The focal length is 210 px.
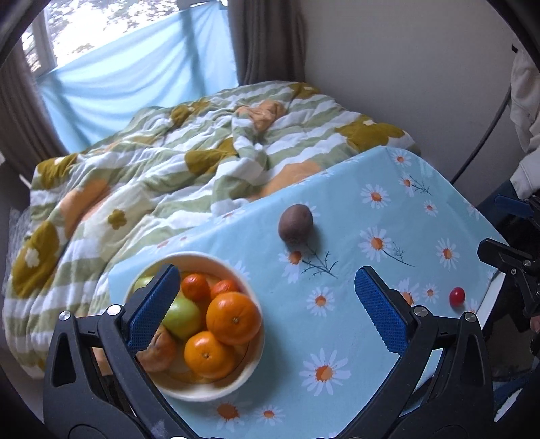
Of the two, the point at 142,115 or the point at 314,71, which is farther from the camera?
the point at 314,71

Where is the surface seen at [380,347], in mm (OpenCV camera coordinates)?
(150, 189, 200)

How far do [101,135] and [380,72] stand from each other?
5.598 ft

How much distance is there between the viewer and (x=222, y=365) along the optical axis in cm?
16.9

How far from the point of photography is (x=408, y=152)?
40.8 centimetres

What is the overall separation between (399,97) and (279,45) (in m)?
0.864

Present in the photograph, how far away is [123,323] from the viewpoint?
56 millimetres

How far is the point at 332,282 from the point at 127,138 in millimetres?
988

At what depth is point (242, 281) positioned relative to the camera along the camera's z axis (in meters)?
0.240

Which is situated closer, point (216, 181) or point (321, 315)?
point (321, 315)

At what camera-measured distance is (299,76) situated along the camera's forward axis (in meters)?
1.242

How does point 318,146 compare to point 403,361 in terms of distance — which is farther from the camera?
point 318,146

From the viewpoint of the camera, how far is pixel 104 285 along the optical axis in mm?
434

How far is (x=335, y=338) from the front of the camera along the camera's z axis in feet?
0.720

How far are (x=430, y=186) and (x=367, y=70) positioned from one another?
782mm

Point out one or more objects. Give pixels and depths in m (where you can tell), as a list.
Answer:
- cream bowl [248, 375]: 0.170 m
- brown kiwi [295, 224]: 0.288 m
- wall [405, 68]: 0.598 m
- small red tomato [456, 297]
- daisy tablecloth [354, 330]: 0.222 m

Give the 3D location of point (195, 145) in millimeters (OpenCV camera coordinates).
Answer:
(-296, -251, 786)

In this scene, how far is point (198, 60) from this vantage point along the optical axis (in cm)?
107.8
